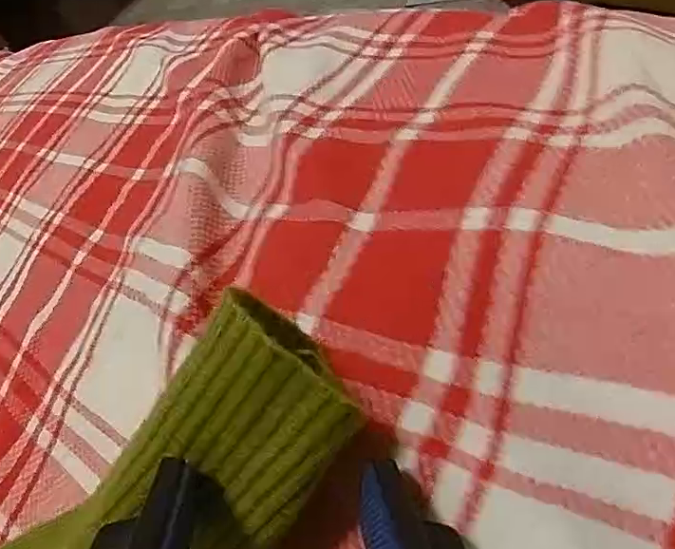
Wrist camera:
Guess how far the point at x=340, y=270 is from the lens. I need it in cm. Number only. 17
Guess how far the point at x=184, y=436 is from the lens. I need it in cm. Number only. 12
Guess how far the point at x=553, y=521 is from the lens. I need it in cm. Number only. 10
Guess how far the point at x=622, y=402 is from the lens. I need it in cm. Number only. 11
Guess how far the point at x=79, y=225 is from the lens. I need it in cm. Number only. 28
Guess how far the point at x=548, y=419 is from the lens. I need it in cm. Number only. 11
